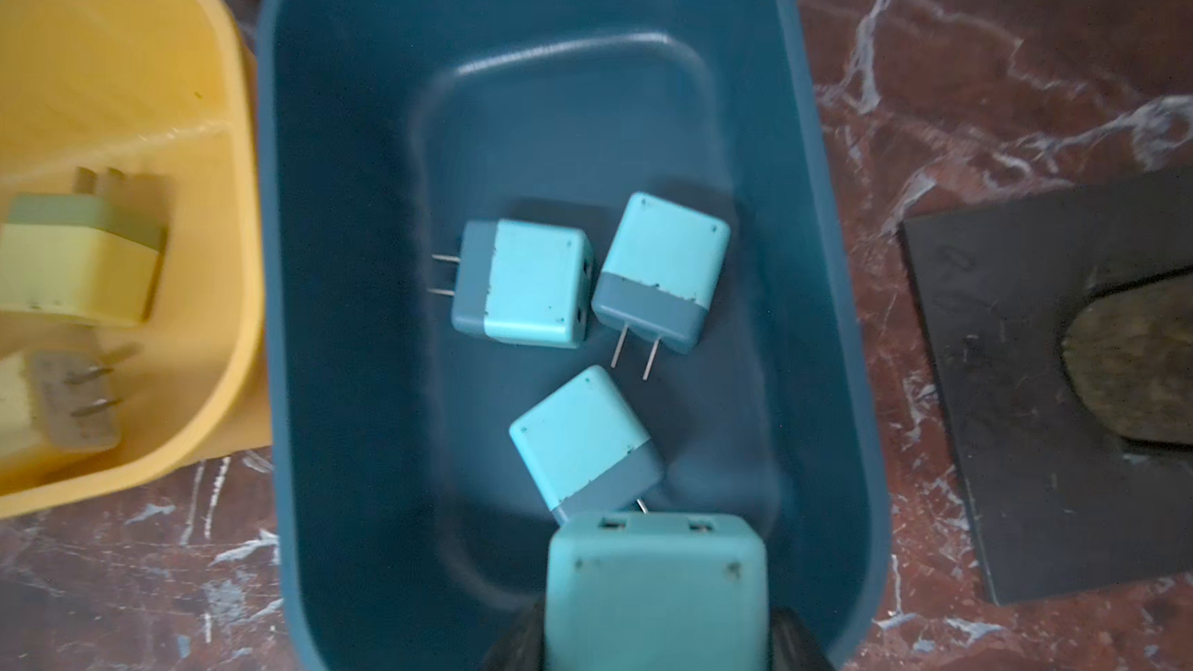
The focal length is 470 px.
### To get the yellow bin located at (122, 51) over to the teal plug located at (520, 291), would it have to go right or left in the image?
Right.

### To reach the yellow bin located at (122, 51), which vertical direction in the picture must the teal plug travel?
Up.

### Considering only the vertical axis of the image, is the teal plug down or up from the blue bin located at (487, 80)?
Down.

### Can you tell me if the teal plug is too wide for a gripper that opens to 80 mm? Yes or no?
No.

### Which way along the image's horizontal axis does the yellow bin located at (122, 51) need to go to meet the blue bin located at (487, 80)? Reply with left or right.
Right.

